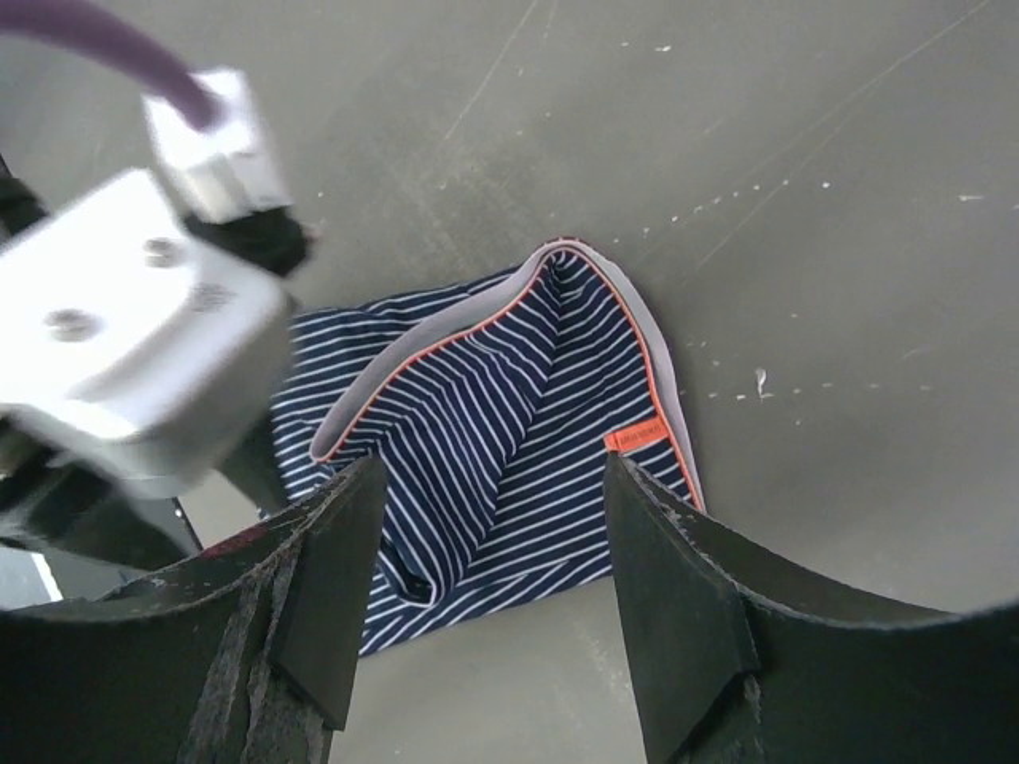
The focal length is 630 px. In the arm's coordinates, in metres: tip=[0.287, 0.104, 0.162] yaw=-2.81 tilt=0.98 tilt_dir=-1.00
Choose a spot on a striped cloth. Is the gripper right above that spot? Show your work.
Striped cloth: pixel (489, 422)
Where the gripper would land: (606, 450)
Offset right in the picture: about -0.053 m
Offset up in the picture: about 0.013 m
Picture right, in the arm's axes = (cos(yaw), sin(yaw)) = (cos(-2.81), sin(-2.81)) = (-0.946, -0.326)
Picture up, in the arm's axes = (-sin(yaw), cos(yaw)) = (0.326, -0.946)
Move = offset right * picture right + offset up * picture up = -0.053 * (-0.946, -0.326) + 0.013 * (0.326, -0.946) = (0.054, 0.005) m
Goal = tip + move = (0.287, 0.104) + (0.054, 0.005) = (0.341, 0.109) m
Length of the move = sqrt(0.054^2 + 0.005^2) = 0.054 m
Lined up (within 0.02 m)? 0.054 >= 0.02, so no
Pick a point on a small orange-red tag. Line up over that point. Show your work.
Small orange-red tag: pixel (634, 436)
Where the gripper would land: (606, 450)
Offset right in the picture: about 0.015 m
Offset up in the picture: about 0.006 m
Picture right, in the arm's axes = (cos(yaw), sin(yaw)) = (cos(-2.81), sin(-2.81)) = (-0.946, -0.326)
Picture up, in the arm's axes = (-sin(yaw), cos(yaw)) = (0.326, -0.946)
Move = offset right * picture right + offset up * picture up = 0.015 * (-0.946, -0.326) + 0.006 * (0.326, -0.946) = (-0.012, -0.011) m
Goal = tip + move = (0.287, 0.104) + (-0.012, -0.011) = (0.275, 0.093) m
Length of the move = sqrt((-0.012)^2 + (-0.011)^2) = 0.016 m
Lined up before the move (within 0.02 m)? 0.016 < 0.02, so yes
